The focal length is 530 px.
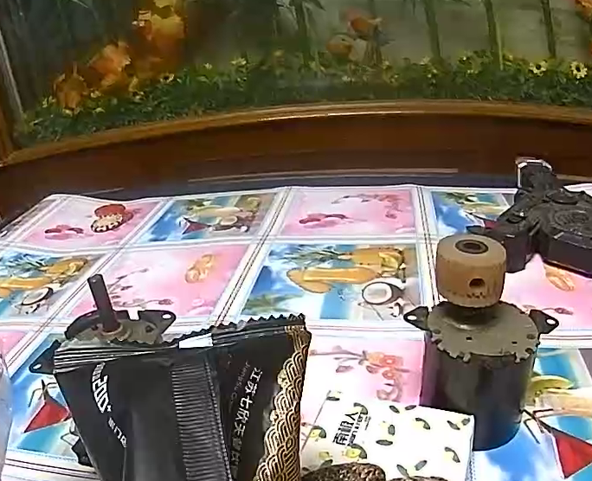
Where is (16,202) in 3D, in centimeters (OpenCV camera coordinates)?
(-81.9, -14.5, 144.1)

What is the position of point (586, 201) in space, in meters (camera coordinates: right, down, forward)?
(0.278, -0.053, 0.455)

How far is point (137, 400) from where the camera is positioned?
0.113 m

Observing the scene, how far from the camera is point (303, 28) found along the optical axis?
1273 mm

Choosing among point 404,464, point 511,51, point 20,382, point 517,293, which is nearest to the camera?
point 404,464

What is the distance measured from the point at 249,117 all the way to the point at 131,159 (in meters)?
0.340

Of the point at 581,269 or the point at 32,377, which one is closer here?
the point at 32,377

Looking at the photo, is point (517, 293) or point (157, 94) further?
point (157, 94)

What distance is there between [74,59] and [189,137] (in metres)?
0.429

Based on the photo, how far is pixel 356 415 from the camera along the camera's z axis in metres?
0.233

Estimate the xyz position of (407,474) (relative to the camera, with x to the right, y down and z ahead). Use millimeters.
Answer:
(49, 92, 199)

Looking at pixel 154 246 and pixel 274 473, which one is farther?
pixel 154 246

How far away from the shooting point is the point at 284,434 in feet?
0.432

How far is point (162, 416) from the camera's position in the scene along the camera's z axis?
0.361ft

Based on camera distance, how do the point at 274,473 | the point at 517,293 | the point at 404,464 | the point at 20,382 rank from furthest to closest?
the point at 517,293 > the point at 20,382 > the point at 404,464 > the point at 274,473

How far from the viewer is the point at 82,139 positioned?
1.349 metres

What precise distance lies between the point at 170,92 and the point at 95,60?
0.234 metres

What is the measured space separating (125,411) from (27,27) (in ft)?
5.160

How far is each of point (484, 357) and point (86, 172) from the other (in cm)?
135.6

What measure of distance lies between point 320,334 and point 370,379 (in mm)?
58

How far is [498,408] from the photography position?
231 mm

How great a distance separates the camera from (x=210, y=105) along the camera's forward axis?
1.343 m

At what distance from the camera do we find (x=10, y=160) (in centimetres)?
138.9
